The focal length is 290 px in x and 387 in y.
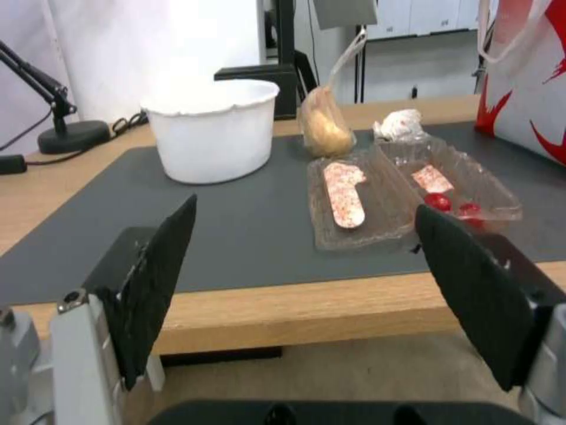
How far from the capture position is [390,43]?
2.886 m

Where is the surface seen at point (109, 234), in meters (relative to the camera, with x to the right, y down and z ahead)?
(-0.215, 0.019, 0.350)

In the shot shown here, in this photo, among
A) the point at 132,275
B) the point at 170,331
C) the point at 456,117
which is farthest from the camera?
the point at 456,117

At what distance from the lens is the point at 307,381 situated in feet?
3.678

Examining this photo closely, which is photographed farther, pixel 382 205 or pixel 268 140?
pixel 268 140

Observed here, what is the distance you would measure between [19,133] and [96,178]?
0.550 m

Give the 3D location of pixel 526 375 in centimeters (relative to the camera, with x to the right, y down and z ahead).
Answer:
(6.6, 3.3, 7.7)

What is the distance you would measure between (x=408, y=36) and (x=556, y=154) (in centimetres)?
274.8

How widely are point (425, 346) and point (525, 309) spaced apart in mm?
1303

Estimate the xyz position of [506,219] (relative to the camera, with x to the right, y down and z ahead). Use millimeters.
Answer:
(239, 5, 303)

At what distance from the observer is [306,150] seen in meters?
0.537

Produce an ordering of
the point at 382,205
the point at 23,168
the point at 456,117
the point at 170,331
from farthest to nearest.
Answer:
the point at 456,117 > the point at 23,168 > the point at 382,205 > the point at 170,331

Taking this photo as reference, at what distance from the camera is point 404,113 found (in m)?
0.538

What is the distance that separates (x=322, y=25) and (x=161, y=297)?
2.198 m

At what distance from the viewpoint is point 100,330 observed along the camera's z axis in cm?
7.2

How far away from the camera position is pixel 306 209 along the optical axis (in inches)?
14.57

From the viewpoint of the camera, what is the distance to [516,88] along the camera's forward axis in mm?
441

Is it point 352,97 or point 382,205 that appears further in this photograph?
point 352,97

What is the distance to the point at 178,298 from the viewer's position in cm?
26.2

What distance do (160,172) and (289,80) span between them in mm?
362

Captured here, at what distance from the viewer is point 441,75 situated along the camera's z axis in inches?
118.97

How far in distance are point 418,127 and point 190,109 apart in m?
0.436

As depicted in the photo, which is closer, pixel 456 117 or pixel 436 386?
pixel 456 117
